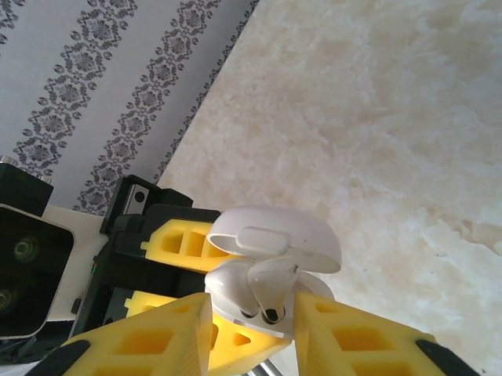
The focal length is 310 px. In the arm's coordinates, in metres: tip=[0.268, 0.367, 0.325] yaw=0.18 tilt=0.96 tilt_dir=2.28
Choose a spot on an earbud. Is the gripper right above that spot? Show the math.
Earbud: pixel (272, 277)
Going straight down, the gripper lands at: (264, 307)
Gap right in the image ≈ 0.006 m
Gap up in the image ≈ 0.009 m
Image right, in the arm's axes = (cos(yaw), sin(yaw)) = (cos(0.18), sin(0.18)) = (0.984, 0.179)
Image up, in the arm's axes = (-sin(yaw), cos(yaw)) = (-0.179, 0.984)
Move = gap right · image right + gap up · image up = 0.006 · (0.984, 0.179) + 0.009 · (-0.179, 0.984) = (0.004, 0.010) m
Goal = tip + move = (0.268, 0.367) + (0.004, 0.010) = (0.272, 0.377) m
Length of the move = √(0.004² + 0.010²) = 0.011 m
Lined up (within 0.02 m)? 0.011 < 0.02, so yes
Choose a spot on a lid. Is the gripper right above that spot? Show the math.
Lid: pixel (255, 231)
Going straight down, the gripper lands at: (264, 307)
Gap right in the image ≈ 0.001 m
Gap up in the image ≈ 0.023 m
Image right, in the arm's axes = (cos(yaw), sin(yaw)) = (cos(0.18), sin(0.18)) = (0.984, 0.179)
Image up, in the arm's axes = (-sin(yaw), cos(yaw)) = (-0.179, 0.984)
Move = gap right · image right + gap up · image up = 0.001 · (0.984, 0.179) + 0.023 · (-0.179, 0.984) = (-0.003, 0.023) m
Goal = tip + move = (0.268, 0.367) + (-0.003, 0.023) = (0.265, 0.390) m
Length of the move = √((-0.003)² + 0.023²) = 0.023 m
Lined up (within 0.02 m)? 0.023 ≥ 0.02, so no
